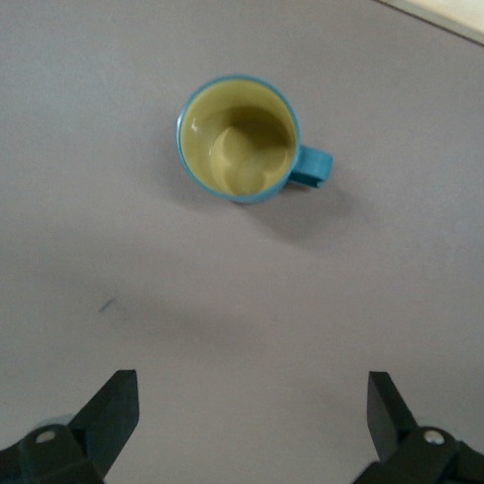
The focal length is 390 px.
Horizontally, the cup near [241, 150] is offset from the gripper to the left.
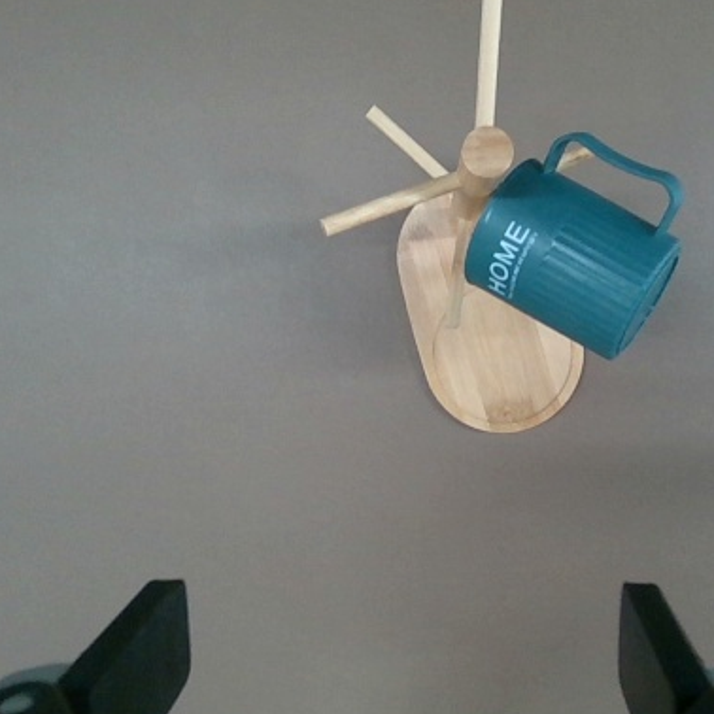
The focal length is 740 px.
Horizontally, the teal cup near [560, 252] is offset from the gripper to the right.
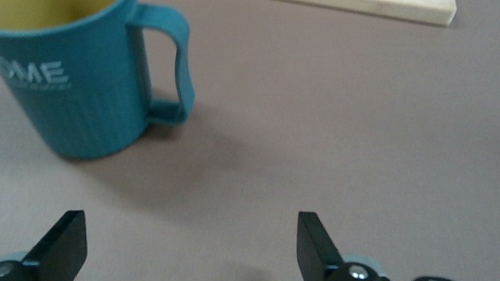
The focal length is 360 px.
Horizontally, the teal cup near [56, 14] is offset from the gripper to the left.
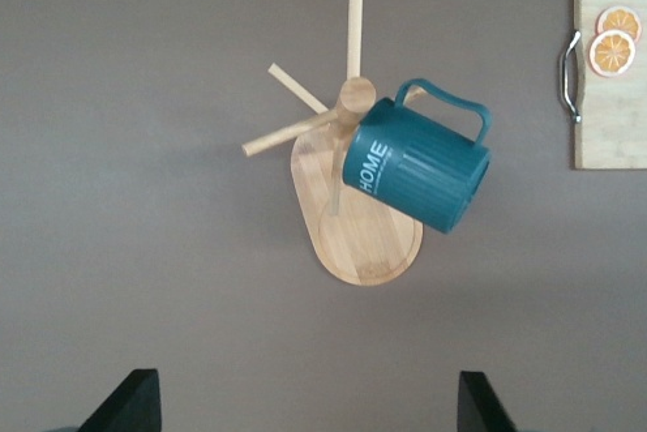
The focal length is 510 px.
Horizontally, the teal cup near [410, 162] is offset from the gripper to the right.
